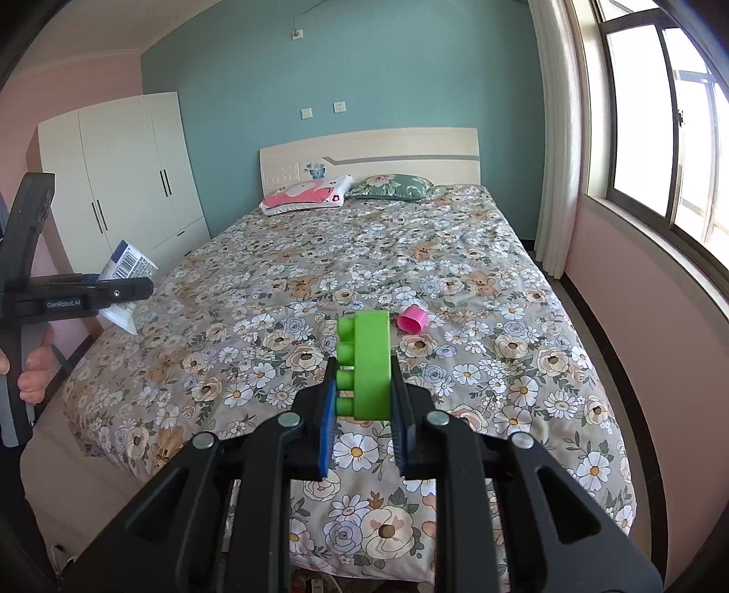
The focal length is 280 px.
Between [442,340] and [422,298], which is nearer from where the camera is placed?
[442,340]

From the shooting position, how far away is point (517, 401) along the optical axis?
0.487 metres

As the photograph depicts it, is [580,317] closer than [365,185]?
Yes

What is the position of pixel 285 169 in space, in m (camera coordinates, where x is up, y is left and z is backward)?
(1.092, 0.636, -2.129)

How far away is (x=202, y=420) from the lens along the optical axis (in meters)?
0.532

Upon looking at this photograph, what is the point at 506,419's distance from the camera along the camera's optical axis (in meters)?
0.464

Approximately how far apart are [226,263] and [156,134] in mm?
1878

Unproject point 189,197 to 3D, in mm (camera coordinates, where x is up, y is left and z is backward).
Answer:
(1049, 1771, -2363)

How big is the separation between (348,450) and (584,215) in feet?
6.041

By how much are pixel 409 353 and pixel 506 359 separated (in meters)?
0.235

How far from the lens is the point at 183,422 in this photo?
1.716 feet

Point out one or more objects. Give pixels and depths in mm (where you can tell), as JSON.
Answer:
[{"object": "floral bedspread", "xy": [283, 292], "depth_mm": 963}, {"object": "green toy brick", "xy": [369, 365], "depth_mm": 105}, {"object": "pink cup", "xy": [413, 318], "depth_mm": 697}, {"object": "white wardrobe", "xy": [123, 174]}]

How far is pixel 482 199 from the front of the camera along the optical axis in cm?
164.6

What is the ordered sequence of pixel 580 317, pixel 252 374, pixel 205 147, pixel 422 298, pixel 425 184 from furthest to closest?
pixel 205 147, pixel 425 184, pixel 580 317, pixel 422 298, pixel 252 374

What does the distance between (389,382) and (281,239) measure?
4.843 feet

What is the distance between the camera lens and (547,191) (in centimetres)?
156.4

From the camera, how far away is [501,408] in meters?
0.491

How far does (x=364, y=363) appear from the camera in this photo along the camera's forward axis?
0.346 feet
